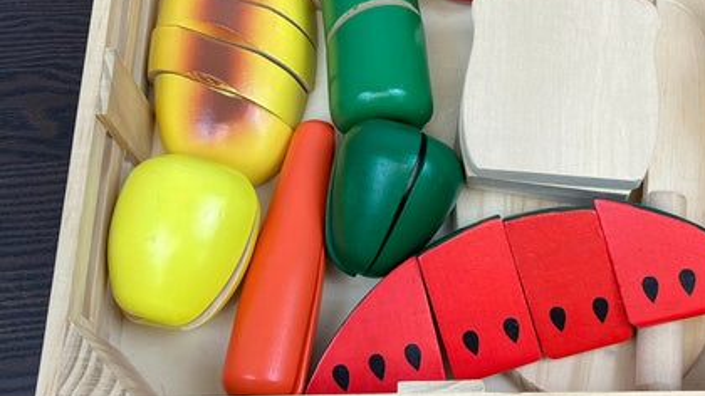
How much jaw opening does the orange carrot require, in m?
0.029

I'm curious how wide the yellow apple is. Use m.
0.055

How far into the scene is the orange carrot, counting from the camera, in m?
0.549

